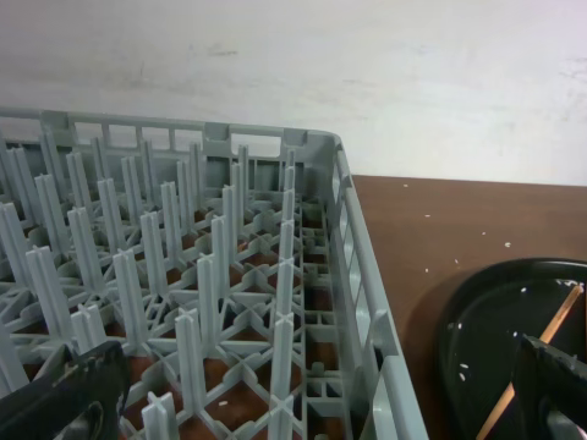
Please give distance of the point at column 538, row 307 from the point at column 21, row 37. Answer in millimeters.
roughly 690 millimeters
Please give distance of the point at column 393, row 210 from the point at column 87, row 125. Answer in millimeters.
roughly 416 millimeters
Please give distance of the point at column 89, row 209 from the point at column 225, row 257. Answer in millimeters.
roughly 190 millimeters
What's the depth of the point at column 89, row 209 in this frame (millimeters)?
roughly 427 millimeters
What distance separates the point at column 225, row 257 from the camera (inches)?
roughly 13 inches
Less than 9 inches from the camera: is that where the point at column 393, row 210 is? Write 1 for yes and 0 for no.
0
